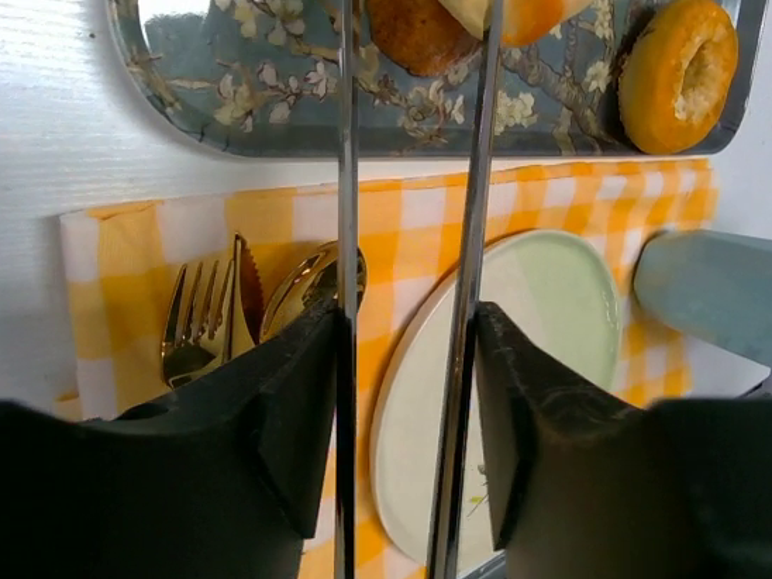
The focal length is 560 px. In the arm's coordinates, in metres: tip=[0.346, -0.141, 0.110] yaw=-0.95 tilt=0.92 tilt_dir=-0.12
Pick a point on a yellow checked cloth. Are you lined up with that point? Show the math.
Yellow checked cloth: at (126, 251)
Where the gripper would land if it went straight down: (259, 247)
Offset right in the image ≈ -0.049 m
Offset up in the image ≈ 0.009 m
Image right, in the arm's axes = (cos(yaw), sin(yaw)) = (cos(-0.95), sin(-0.95)) = (0.582, -0.813)
Image up, in the arm's axes = (-sin(yaw), cos(yaw)) = (0.813, 0.582)
Move = offset right × image right + offset up × image up = -0.049 × (0.582, -0.813) + 0.009 × (0.813, 0.582) = (-0.021, 0.045) m
Goal = tip + move = (0.346, -0.141) + (-0.021, 0.045) = (0.325, -0.096) m
Length of the move = √((-0.021)² + 0.045²) = 0.050 m
Lined up (within 0.02 m)? 0.050 ≥ 0.02, so no
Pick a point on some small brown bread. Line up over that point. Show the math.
Small brown bread: at (414, 30)
Where the gripper would land if it went straight down: (259, 247)
Offset right in the image ≈ 0.062 m
Offset up in the image ≈ 0.083 m
Image right, in the arm's axes = (cos(yaw), sin(yaw)) = (cos(-0.95), sin(-0.95)) = (0.582, -0.813)
Image up, in the arm's axes = (-sin(yaw), cos(yaw)) = (0.813, 0.582)
Move = offset right × image right + offset up × image up = 0.062 × (0.582, -0.813) + 0.083 × (0.813, 0.582) = (0.104, -0.002) m
Goal = tip + move = (0.346, -0.141) + (0.104, -0.002) = (0.450, -0.143) m
Length of the move = √(0.104² + (-0.002)²) = 0.104 m
Lined up to begin with (within 0.02 m)? 0.104 ≥ 0.02, so no
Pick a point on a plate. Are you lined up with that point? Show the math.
Plate: at (548, 279)
Where the gripper would land if it went straight down: (259, 247)
Offset right in the image ≈ 0.175 m
Offset up in the image ≈ -0.048 m
Image right, in the arm's axes = (cos(yaw), sin(yaw)) = (cos(-0.95), sin(-0.95)) = (0.582, -0.813)
Image up, in the arm's axes = (-sin(yaw), cos(yaw)) = (0.813, 0.582)
Move = offset right × image right + offset up × image up = 0.175 × (0.582, -0.813) + (-0.048) × (0.813, 0.582) = (0.063, -0.170) m
Goal = tip + move = (0.346, -0.141) + (0.063, -0.170) = (0.409, -0.311) m
Length of the move = √(0.063² + (-0.170)²) = 0.181 m
Lined up (within 0.02 m)? 0.181 ≥ 0.02, so no
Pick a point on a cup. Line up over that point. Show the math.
Cup: at (750, 295)
Where the gripper would land if it went straight down: (259, 247)
Offset right in the image ≈ 0.280 m
Offset up in the image ≈ -0.061 m
Image right, in the arm's axes = (cos(yaw), sin(yaw)) = (cos(-0.95), sin(-0.95)) = (0.582, -0.813)
Image up, in the arm's axes = (-sin(yaw), cos(yaw)) = (0.813, 0.582)
Move = offset right × image right + offset up × image up = 0.280 × (0.582, -0.813) + (-0.061) × (0.813, 0.582) = (0.113, -0.263) m
Goal = tip + move = (0.346, -0.141) + (0.113, -0.263) = (0.459, -0.404) m
Length of the move = √(0.113² + (-0.263)²) = 0.286 m
Lined up to begin with (within 0.02 m)? 0.286 ≥ 0.02, so no
